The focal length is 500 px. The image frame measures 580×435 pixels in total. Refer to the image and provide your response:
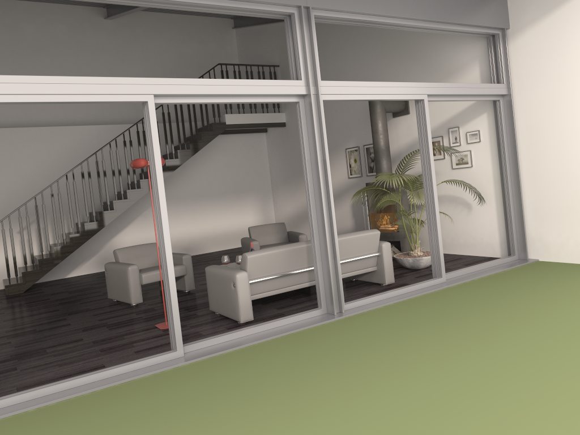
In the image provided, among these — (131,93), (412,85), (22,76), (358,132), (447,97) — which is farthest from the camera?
(358,132)

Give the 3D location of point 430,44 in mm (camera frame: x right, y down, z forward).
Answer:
(2163, -2370, 7745)

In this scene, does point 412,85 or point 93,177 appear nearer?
point 412,85

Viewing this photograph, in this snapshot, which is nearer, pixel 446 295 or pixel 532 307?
pixel 532 307

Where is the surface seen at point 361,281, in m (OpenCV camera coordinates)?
(0.93, 1.08, 6.51)

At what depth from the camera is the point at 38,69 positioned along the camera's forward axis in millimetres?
10719

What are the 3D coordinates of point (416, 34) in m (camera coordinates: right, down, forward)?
(2.01, -2.59, 7.95)

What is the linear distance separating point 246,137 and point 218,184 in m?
1.35

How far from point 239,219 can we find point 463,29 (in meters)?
7.15

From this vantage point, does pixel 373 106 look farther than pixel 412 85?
Yes

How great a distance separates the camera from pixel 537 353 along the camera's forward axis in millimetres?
3497

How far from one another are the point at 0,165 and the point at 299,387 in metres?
8.39

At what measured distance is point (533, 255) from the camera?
6.66 m

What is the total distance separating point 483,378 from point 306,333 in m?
1.73

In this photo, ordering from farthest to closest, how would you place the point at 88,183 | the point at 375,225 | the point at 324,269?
the point at 88,183 → the point at 375,225 → the point at 324,269

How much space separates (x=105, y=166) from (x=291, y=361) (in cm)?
684

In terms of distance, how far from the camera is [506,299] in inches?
194

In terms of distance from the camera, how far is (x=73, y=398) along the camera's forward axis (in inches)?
142

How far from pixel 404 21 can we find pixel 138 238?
289 inches

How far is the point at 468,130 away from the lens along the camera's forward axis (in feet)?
24.0

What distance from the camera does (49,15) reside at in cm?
1086

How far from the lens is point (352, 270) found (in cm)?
593

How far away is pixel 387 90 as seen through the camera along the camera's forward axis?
18.0ft
